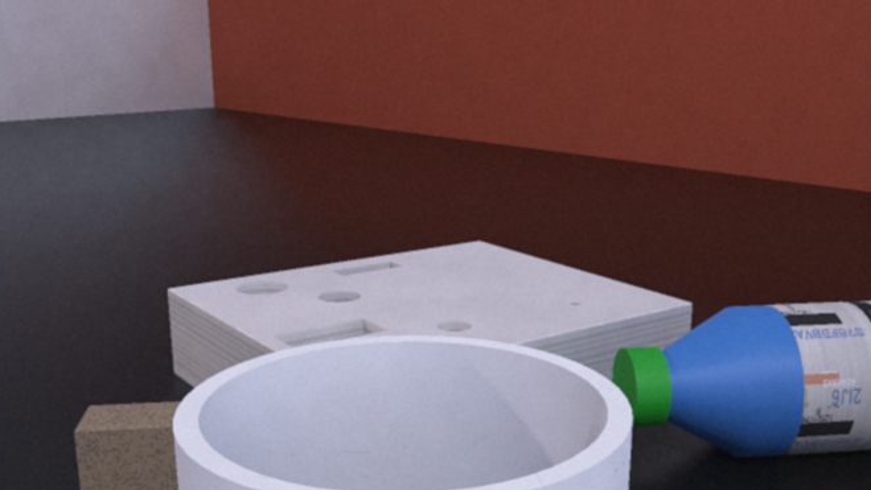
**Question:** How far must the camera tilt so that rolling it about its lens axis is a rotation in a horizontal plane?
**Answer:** approximately 77°

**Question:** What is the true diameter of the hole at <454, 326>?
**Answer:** approximately 14 mm

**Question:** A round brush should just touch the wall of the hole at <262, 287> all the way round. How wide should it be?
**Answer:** approximately 24 mm

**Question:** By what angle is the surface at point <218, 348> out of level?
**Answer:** approximately 90°

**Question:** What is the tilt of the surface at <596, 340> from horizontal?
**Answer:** approximately 90°

